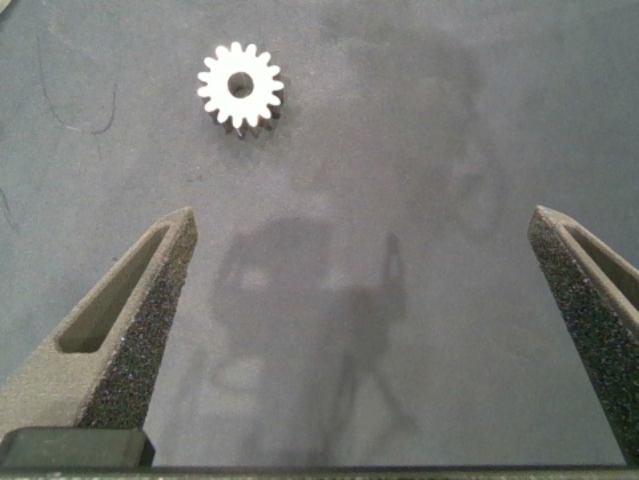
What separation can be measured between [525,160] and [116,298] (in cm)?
28.5

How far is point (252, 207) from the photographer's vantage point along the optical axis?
28.7cm

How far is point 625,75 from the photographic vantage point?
0.300 m

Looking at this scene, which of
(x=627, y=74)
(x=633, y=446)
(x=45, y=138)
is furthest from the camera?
(x=627, y=74)

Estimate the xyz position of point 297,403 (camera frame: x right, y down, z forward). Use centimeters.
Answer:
(-1.5, 11.2, 29.5)

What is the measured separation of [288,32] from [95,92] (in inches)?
5.15

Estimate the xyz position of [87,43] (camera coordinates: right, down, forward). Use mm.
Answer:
(-149, -126, 276)

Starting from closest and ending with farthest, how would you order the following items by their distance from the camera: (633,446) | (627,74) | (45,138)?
(633,446) → (45,138) → (627,74)

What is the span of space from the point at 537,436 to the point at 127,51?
0.386m

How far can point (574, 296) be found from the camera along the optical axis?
0.101 metres

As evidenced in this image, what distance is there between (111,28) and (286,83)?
117 millimetres

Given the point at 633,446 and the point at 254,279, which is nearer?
the point at 633,446

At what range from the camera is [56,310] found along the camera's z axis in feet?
0.926

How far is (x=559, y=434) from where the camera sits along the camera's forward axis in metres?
0.309

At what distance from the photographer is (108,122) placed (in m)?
0.279

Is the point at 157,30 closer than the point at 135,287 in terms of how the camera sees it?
No

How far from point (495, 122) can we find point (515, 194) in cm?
5.2

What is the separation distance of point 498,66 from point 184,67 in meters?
0.211

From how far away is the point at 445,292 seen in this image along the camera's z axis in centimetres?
29.9

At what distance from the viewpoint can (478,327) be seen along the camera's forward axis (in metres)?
0.301

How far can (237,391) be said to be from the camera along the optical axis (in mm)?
292

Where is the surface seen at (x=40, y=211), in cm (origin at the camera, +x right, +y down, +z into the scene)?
(-18.0, -1.9, 27.9)

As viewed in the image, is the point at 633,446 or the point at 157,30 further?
the point at 157,30
